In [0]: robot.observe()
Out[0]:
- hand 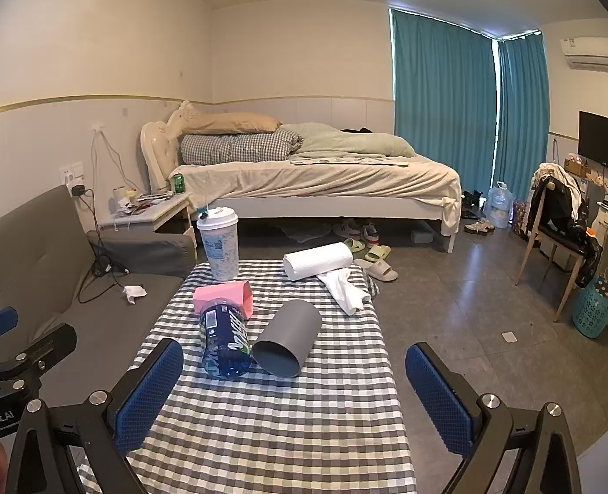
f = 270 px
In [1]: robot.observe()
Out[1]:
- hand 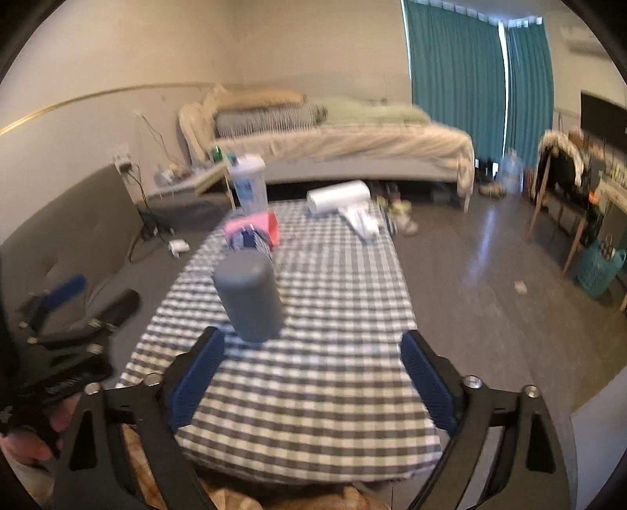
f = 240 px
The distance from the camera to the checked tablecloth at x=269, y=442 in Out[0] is 0.25 m.
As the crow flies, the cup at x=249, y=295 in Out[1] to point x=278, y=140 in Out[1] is 1.57 m.
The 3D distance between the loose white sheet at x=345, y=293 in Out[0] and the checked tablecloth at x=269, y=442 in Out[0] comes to 0.29 m.
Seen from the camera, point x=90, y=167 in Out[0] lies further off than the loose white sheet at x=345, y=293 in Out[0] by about 0.56 m.
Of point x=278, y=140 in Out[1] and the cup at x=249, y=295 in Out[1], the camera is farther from point x=278, y=140 in Out[1].
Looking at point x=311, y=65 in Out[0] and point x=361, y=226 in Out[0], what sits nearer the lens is point x=361, y=226 in Out[0].
